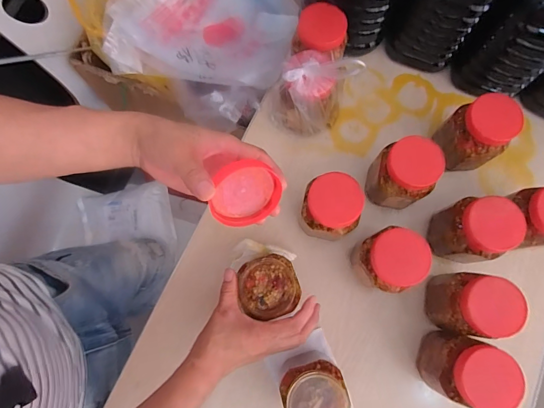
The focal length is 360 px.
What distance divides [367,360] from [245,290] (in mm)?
227

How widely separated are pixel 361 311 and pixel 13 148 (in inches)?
18.57

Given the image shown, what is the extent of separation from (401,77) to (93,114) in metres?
0.500

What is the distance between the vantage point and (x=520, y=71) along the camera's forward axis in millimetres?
527

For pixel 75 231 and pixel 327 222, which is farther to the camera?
pixel 75 231

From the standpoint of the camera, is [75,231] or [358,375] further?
[75,231]

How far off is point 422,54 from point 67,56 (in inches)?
26.42

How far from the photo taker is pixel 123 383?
0.506 m

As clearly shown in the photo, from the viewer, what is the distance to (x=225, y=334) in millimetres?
408

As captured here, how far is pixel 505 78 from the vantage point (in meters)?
0.546

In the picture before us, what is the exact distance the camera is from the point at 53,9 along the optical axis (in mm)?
706

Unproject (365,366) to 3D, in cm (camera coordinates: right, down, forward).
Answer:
(13.4, 23.5, 51.7)

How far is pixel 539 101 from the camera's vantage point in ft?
1.889

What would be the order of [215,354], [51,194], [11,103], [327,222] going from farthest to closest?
[51,194] → [327,222] → [215,354] → [11,103]

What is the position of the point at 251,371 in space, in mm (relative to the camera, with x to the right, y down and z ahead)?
(-29, 238, 510)

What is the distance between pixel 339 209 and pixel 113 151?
0.265 m

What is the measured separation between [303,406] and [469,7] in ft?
1.769

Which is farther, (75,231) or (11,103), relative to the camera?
(75,231)

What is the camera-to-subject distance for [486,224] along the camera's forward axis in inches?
16.87

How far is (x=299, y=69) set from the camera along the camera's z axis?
0.473 meters

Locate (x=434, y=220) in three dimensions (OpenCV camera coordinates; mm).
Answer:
(238, 25, 525)

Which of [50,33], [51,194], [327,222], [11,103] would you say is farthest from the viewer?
[51,194]

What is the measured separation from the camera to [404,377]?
20.26 inches
